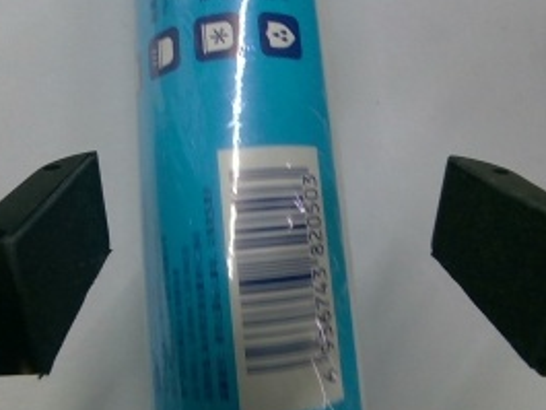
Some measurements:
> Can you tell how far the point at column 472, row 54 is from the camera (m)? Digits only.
0.180
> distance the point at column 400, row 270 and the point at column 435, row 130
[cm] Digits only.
5.5
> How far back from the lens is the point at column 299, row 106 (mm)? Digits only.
108
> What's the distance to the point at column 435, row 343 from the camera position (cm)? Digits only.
16.3
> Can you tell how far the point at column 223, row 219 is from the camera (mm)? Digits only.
101
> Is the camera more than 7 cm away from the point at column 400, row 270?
Yep.
